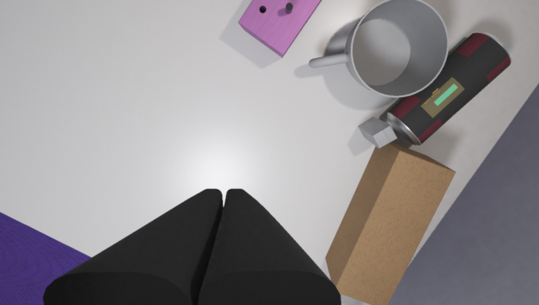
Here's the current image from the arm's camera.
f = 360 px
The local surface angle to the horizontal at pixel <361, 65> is 0 degrees.
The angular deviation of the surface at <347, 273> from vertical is 90 degrees.
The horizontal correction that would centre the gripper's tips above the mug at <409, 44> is 144mm.
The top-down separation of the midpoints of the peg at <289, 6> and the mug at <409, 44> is 114mm.
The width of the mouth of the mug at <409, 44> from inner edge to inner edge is 91mm.
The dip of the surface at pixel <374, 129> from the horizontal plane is 90 degrees.
